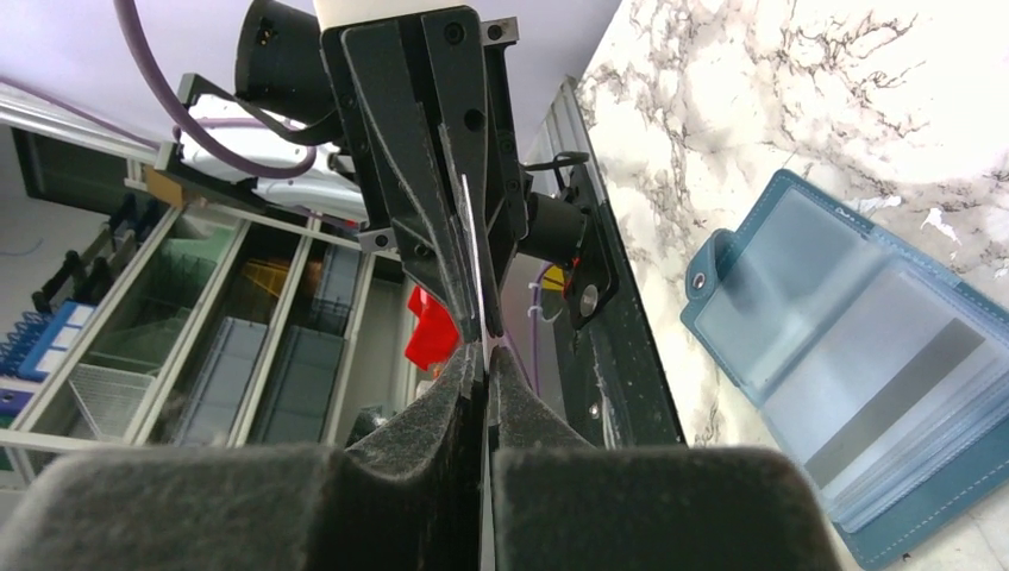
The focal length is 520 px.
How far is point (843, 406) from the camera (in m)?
0.215
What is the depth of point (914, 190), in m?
0.222
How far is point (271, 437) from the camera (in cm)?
202.4
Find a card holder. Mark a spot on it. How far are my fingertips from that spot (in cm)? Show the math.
Where the fingertips would meet: pixel (489, 354), depth ~ 14.9 cm
Card holder: pixel (850, 333), depth ~ 22.1 cm
Forward = object depth - fingertip depth = 22.1 - 14.9 = 7.2 cm
Right of the fingertips ~ 15.3 cm
Down from the fingertips ~ 0.1 cm
Total distance = sqrt(forward**2 + right**2 + down**2) = sqrt(7.2**2 + 15.3**2 + 0.1**2) = 16.9 cm
